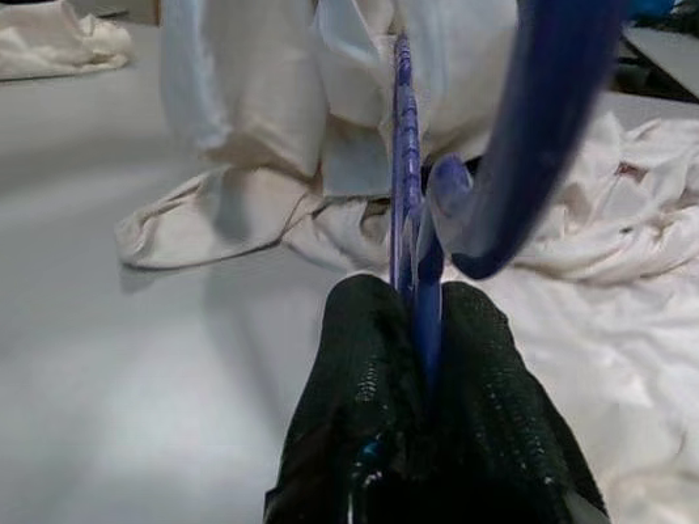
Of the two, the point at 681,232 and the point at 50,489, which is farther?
the point at 681,232

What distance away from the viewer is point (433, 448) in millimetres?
63

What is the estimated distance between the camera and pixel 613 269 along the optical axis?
281 millimetres

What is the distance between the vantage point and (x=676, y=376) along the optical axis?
23.4 cm

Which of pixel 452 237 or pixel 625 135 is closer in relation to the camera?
pixel 452 237

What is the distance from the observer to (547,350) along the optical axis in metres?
0.242

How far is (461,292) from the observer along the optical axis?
80 mm

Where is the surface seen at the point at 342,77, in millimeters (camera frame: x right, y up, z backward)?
(-4, 90, -257)

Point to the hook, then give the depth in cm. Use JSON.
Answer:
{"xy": [537, 112], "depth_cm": 4.4}

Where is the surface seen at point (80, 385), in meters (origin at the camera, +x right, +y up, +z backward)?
(-0.112, -0.051, -0.221)

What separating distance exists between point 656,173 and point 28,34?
651mm

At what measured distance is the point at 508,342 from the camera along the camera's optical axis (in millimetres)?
72

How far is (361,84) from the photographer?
0.255 m

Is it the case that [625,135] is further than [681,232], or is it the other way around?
[625,135]

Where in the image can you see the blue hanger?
(407, 206)

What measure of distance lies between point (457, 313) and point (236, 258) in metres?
0.246

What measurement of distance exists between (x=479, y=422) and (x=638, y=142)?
0.447m

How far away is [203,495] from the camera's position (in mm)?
184

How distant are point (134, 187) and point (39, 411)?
199mm
